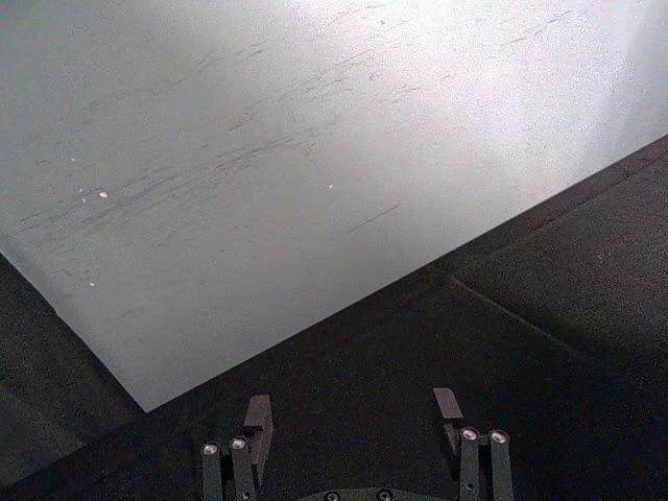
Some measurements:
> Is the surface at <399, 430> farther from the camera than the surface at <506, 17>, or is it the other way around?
The surface at <506, 17>.
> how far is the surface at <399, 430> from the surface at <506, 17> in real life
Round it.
72 centimetres.
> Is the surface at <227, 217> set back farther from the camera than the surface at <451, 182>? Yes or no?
No.
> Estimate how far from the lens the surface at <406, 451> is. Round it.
27 centimetres.
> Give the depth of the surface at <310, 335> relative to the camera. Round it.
41 centimetres.
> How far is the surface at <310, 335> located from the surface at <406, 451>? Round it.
16 centimetres.
